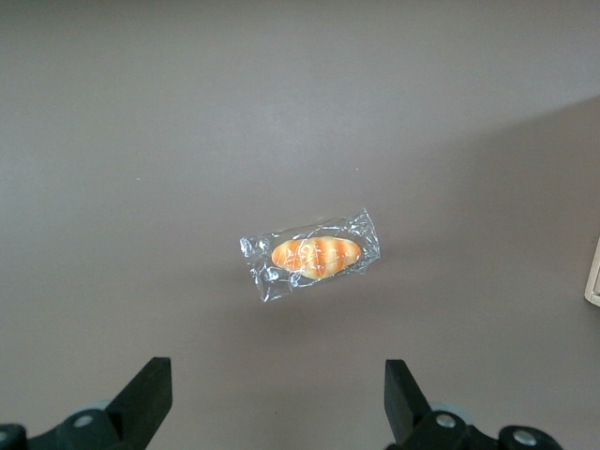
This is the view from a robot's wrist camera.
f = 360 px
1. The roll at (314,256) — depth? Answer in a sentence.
From the viewpoint of this photo, the roll at (314,256) is 0.535 m away.
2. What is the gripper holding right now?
The gripper isn't holding anything.
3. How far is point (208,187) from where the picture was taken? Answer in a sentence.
Point (208,187) sits 0.551 m from the camera.
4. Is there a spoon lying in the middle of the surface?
No, there is no spoon there.
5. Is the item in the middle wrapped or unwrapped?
It is wrapped in clear plastic.
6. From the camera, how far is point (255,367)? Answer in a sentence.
The distance from the camera to point (255,367) comes out to 0.593 m.
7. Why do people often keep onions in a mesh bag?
A mesh bag lets air move around the onions, which helps keep them dry and slows rotting.
